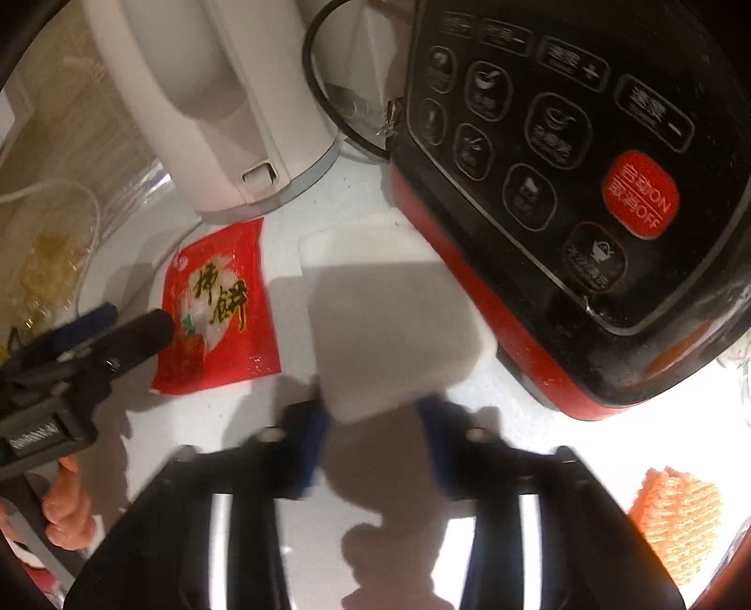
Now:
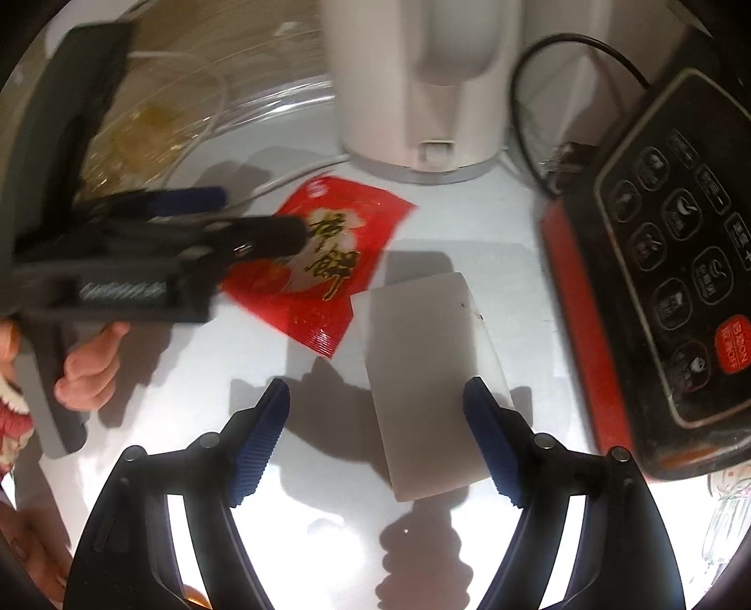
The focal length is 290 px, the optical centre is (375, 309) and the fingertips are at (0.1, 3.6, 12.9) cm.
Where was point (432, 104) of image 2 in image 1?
[232, 137]
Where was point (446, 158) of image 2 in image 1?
[270, 178]
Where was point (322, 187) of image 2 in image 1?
[183, 259]
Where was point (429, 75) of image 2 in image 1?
[210, 113]
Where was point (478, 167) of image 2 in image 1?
[314, 170]
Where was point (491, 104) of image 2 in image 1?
[293, 105]
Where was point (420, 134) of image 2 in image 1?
[237, 169]
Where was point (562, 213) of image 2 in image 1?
[395, 169]
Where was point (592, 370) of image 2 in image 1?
[487, 313]
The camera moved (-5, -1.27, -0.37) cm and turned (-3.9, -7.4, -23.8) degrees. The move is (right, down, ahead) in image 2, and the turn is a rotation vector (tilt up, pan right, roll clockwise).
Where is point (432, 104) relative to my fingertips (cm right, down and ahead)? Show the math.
Same point in image 1: (232, 137)
Lens distortion: too large to triangulate
Depth by eye ≈ 13.3 cm
Right of the camera ≈ 3.3 cm
Down from the camera ≈ -11.7 cm
From the fingertips = (right, down, depth) - fingertips = (3.3, -11.7, 13.3) - (0.1, 3.6, 12.9) = (3.2, -15.3, 0.4) cm
Between the fingers? no
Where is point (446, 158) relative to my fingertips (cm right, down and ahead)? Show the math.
Same point in image 1: (270, 178)
Lens distortion: too large to triangulate
Depth by eye ≈ 16.9 cm
Right of the camera ≈ 4.7 cm
Down from the camera ≈ -10.0 cm
From the fingertips = (right, down, depth) - fingertips = (4.7, -10.0, 16.9) - (0.1, 3.6, 12.9) = (4.6, -13.6, 4.0) cm
Between the fingers? no
